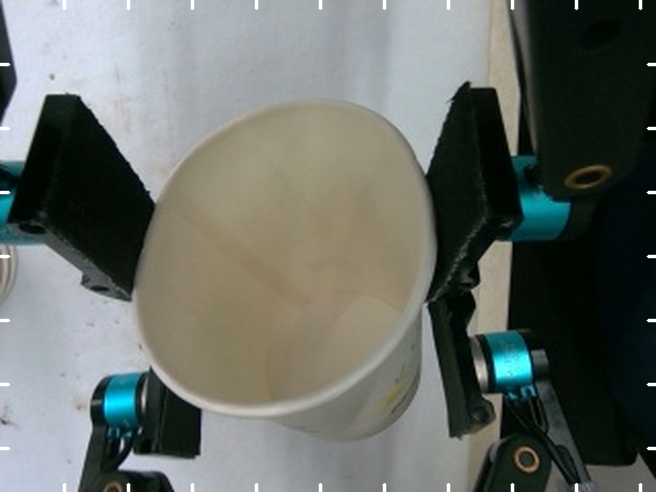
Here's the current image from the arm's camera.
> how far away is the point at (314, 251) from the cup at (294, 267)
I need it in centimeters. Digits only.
0.9
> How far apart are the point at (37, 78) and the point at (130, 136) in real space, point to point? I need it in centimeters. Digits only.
5.2
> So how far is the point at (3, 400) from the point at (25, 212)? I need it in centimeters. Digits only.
24.6
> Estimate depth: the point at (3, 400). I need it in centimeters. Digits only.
25.0
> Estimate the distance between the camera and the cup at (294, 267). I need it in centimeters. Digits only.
13.9
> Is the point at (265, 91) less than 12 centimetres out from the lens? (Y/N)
N
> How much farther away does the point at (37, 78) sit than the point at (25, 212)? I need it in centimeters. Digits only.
13.8
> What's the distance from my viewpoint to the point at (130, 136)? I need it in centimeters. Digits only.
20.8
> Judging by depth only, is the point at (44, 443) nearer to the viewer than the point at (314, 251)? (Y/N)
N
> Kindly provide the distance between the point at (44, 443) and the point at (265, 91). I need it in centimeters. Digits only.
23.5
